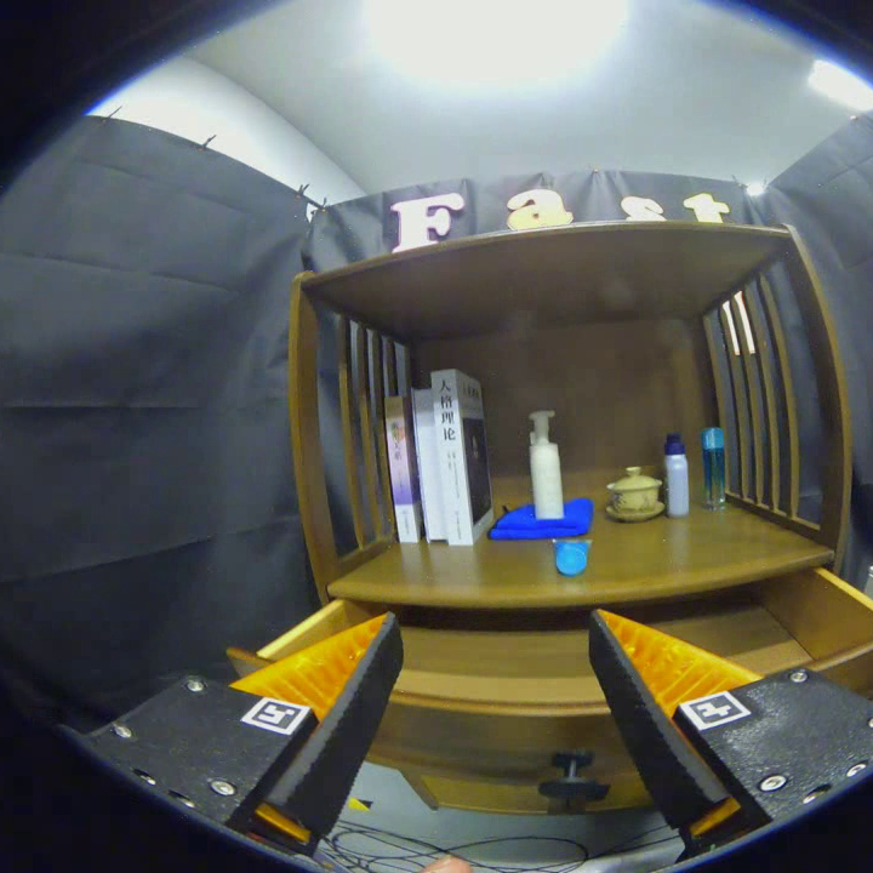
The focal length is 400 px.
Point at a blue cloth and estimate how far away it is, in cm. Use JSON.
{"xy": [519, 525], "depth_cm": 53.7}
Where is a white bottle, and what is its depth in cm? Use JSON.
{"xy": [541, 452], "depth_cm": 56.7}
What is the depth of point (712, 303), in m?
0.512
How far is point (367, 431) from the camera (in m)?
0.507
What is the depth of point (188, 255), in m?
0.689
